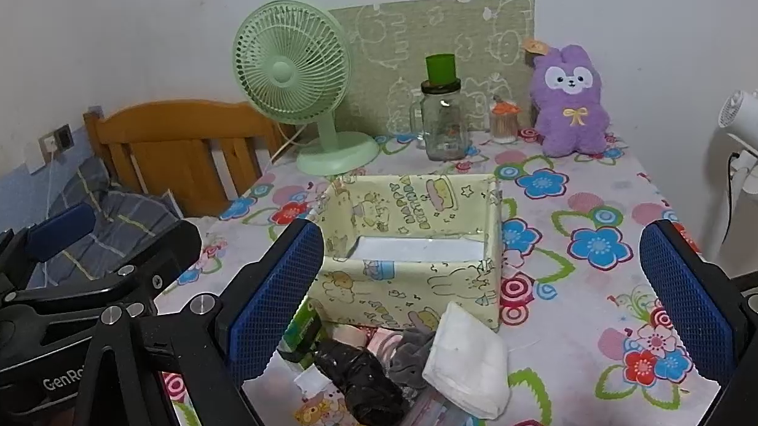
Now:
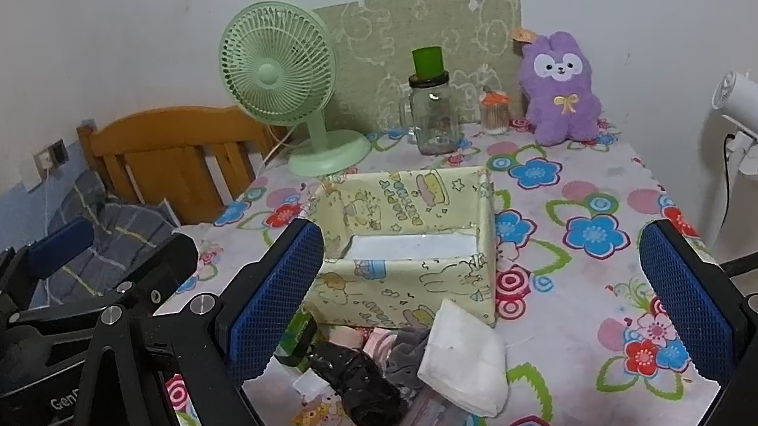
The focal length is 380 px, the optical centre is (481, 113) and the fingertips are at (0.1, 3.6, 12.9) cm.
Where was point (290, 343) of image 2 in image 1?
[294, 338]
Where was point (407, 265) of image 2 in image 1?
[415, 267]
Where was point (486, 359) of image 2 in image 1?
[490, 362]
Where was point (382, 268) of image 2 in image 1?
[391, 269]
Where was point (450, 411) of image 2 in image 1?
[452, 412]
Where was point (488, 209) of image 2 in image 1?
[496, 216]
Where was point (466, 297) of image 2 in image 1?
[472, 301]
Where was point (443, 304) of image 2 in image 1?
[449, 307]
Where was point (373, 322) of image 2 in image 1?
[377, 322]
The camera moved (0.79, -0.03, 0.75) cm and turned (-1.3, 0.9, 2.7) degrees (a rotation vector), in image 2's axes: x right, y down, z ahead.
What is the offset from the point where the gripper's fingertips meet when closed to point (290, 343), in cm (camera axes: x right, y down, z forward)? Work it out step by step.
Match in image 1: (294, 338)
Lens distortion: too large to triangulate
Depth by eye ~ 24.9 cm
Right of the camera ~ -16.3 cm
Down from the camera ~ 19.6 cm
From the fingertips = (right, down, depth) - fingertips = (-16.3, 19.6, 24.9) - (0.1, 3.6, 12.9) = (-16.4, 16.0, 12.0) cm
Would closing now pinch that exact spot? no
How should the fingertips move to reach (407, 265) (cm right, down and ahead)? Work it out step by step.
Match in image 1: (415, 267)
Lens distortion: too large to triangulate
Depth by eye ~ 28.2 cm
Right of the camera ~ -6.0 cm
Down from the camera ~ 12.2 cm
From the fingertips = (right, down, depth) - fingertips = (-6.0, 12.2, 28.2) - (0.1, 3.6, 12.9) = (-6.1, 8.6, 15.3) cm
Would closing now pinch that exact spot? no
